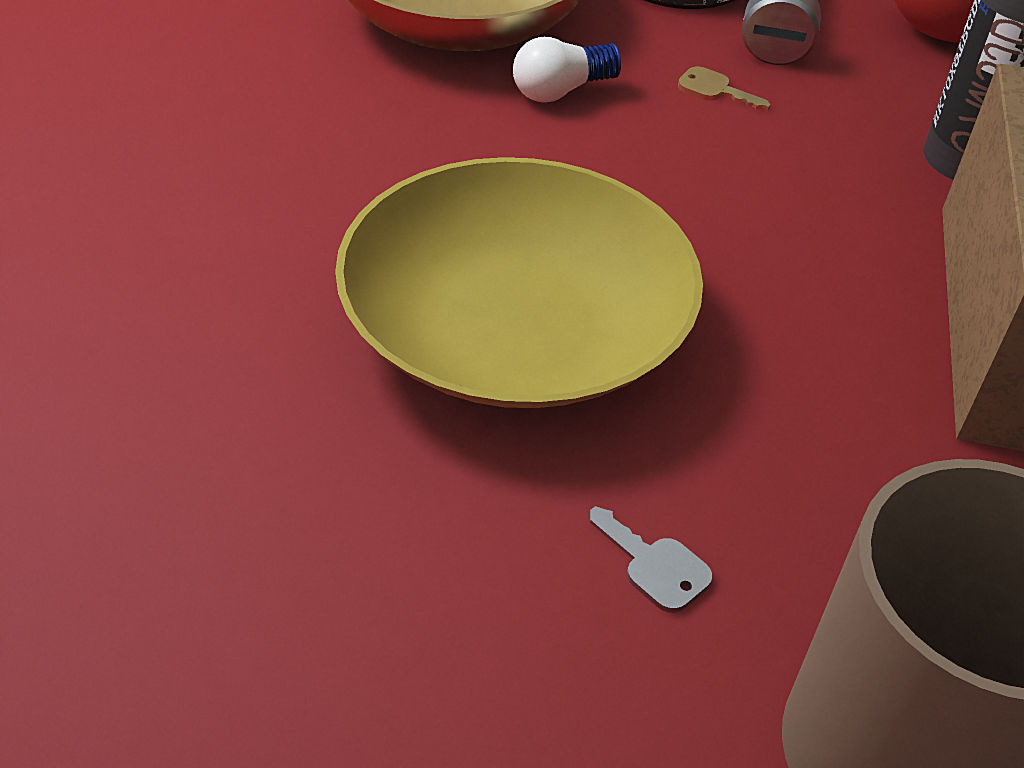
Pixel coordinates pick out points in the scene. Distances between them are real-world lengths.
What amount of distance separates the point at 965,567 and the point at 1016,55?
10.47 inches

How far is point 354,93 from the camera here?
603 mm

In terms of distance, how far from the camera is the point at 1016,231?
436 mm

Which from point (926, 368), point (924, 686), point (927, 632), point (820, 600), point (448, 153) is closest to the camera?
point (924, 686)

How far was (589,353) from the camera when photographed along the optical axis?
483mm

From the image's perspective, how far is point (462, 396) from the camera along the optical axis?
43.4 cm

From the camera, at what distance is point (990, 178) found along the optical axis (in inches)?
19.14

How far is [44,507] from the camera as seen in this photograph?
1.393 ft

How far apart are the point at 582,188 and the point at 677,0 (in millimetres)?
199

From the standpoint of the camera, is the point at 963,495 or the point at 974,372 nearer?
the point at 963,495

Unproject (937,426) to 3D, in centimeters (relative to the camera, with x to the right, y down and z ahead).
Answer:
(16.0, 1.6, 47.2)

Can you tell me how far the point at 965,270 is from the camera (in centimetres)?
49.9

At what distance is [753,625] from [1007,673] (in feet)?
0.253

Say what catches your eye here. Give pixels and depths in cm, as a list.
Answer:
- bowl (519,281): 51.0 cm

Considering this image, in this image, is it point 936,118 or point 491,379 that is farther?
point 936,118

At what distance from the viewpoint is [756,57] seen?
2.096ft

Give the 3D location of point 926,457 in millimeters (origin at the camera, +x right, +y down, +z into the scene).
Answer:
(152, 27, 461)

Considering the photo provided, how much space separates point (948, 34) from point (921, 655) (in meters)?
0.444
